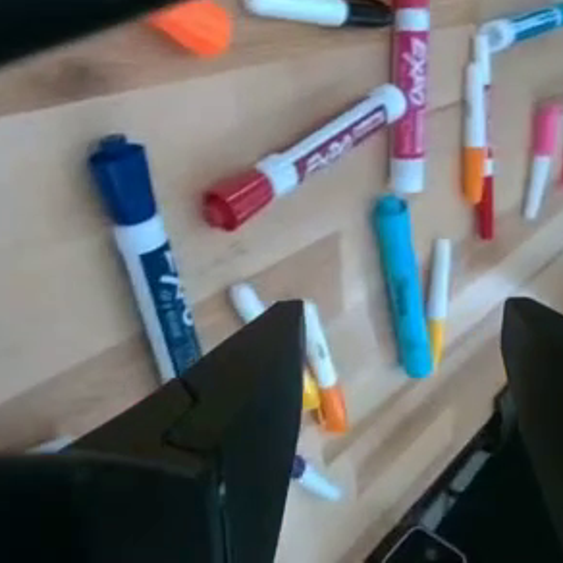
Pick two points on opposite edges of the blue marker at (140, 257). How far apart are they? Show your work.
True size: about 1.6 cm
Endpoints: (123, 263), (169, 248)
Apparent size = sqrt((169 - 123)^2 + (263 - 248)^2) = 48 px
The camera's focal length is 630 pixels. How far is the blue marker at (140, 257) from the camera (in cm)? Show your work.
Depth = focal length * true size / apparent size = 630 * 1.6 / 48 = 21.0 cm
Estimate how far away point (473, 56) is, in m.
0.38
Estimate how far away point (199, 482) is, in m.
0.05
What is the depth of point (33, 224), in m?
0.20
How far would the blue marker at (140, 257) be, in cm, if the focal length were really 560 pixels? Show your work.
Depth = focal length * true size / apparent size = 560 * 1.6 / 48 = 18.7 cm
